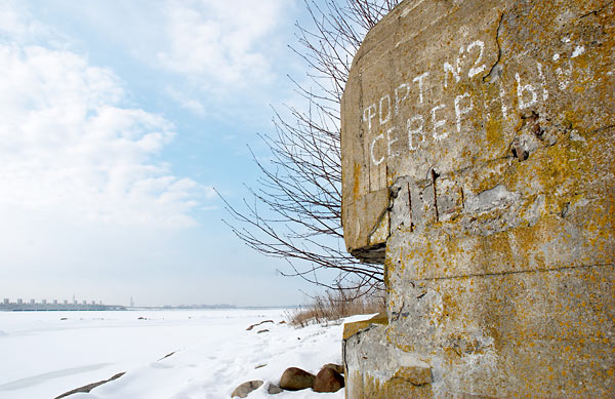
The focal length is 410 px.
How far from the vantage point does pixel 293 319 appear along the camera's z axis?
12.3m

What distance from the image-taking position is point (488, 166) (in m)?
1.55

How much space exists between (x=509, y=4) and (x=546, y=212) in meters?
0.81

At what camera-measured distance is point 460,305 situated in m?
1.55

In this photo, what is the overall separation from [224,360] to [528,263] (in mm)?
5976

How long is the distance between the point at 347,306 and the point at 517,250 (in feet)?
28.1

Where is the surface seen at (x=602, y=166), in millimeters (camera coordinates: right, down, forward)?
(926, -103, 1302)

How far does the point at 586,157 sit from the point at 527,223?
0.91ft

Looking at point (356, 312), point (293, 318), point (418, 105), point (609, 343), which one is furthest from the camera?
point (293, 318)

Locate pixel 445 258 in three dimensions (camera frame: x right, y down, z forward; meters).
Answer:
(0.54, 0.23, 1.63)

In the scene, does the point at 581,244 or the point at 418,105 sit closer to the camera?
the point at 581,244

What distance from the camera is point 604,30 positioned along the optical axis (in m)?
1.35

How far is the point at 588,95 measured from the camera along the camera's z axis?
135 cm

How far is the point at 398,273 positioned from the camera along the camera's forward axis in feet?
5.90

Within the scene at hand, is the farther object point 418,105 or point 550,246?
point 418,105

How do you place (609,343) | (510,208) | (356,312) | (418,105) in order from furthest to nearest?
(356,312) > (418,105) > (510,208) > (609,343)

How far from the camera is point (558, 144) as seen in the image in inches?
55.1

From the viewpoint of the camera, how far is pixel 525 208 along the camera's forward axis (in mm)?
1446

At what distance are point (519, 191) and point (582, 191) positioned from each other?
0.19 m

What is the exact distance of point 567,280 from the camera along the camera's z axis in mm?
1319

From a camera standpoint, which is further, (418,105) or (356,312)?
(356,312)

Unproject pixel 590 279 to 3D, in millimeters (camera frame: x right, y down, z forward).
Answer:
(875, 247, 1279)

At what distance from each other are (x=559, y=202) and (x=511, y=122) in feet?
1.10
